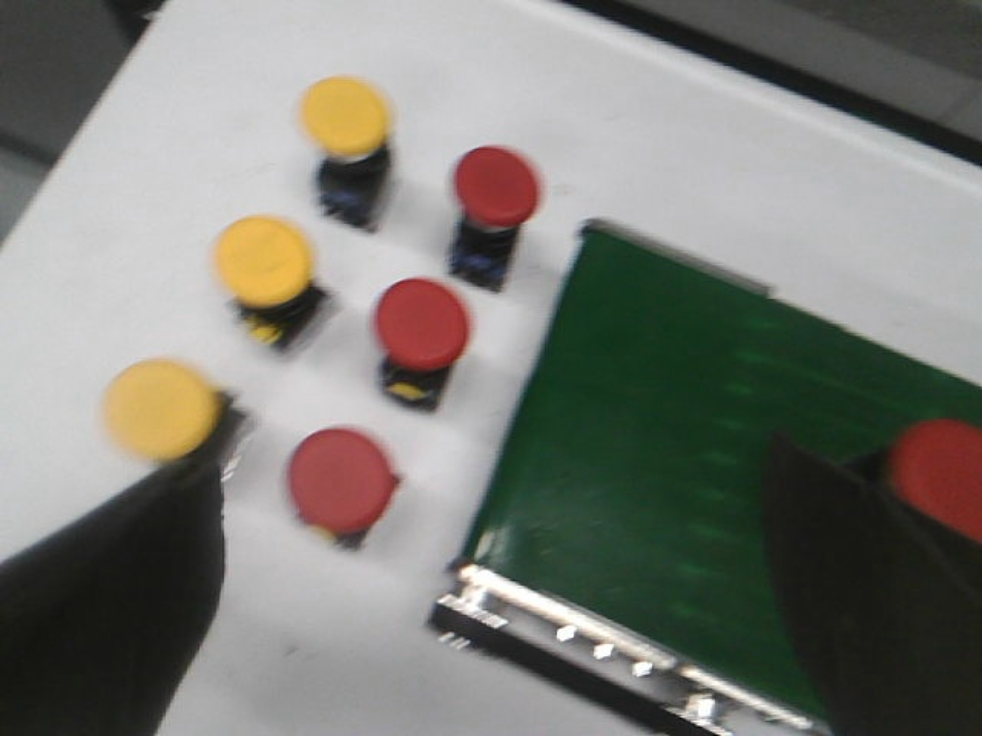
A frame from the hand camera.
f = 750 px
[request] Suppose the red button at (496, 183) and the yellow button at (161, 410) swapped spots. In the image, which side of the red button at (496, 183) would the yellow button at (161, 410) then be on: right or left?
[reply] Right
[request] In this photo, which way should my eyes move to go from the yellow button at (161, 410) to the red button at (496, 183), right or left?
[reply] Right
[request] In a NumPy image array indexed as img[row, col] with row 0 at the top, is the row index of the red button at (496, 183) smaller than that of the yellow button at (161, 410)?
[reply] Yes
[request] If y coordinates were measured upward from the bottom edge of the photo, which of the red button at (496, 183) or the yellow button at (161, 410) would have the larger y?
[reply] The red button
